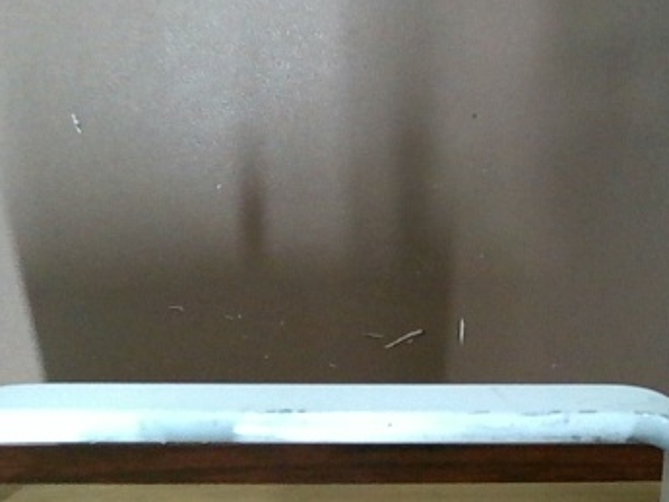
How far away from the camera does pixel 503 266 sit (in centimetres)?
29.4

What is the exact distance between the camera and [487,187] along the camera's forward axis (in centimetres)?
28.2

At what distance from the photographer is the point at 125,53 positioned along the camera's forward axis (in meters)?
0.28

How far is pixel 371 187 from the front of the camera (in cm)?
28.8

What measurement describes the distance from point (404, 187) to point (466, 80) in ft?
0.15

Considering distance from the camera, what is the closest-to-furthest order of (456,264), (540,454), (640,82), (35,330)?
1. (540,454)
2. (640,82)
3. (456,264)
4. (35,330)

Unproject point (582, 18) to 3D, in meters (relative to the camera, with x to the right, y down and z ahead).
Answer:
(0.087, -0.082, 0.256)

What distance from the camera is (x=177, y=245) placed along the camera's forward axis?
30.5cm

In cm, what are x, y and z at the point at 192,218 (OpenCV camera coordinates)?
(-5.4, -1.3, 30.0)

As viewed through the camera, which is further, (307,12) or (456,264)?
(456,264)

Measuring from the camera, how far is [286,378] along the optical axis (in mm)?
323

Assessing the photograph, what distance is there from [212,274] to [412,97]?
0.11 meters

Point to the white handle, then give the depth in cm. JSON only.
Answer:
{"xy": [311, 427], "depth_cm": 15.0}

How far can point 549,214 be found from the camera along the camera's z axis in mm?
283

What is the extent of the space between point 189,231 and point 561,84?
15.3 centimetres

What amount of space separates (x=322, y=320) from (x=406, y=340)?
0.04m

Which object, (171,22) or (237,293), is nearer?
(171,22)

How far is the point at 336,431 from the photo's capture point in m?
0.15
